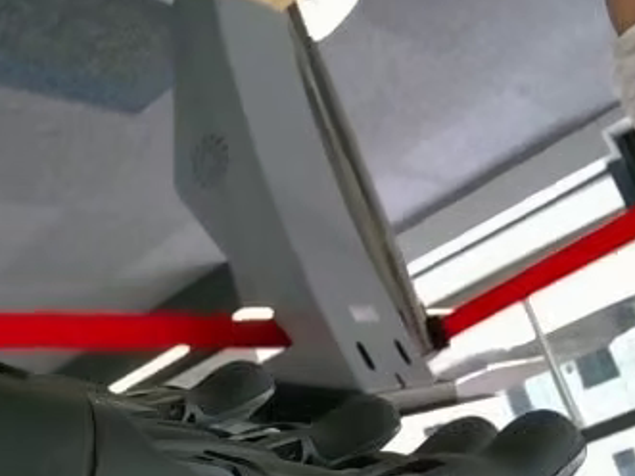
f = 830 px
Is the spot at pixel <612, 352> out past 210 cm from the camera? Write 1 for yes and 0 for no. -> 1
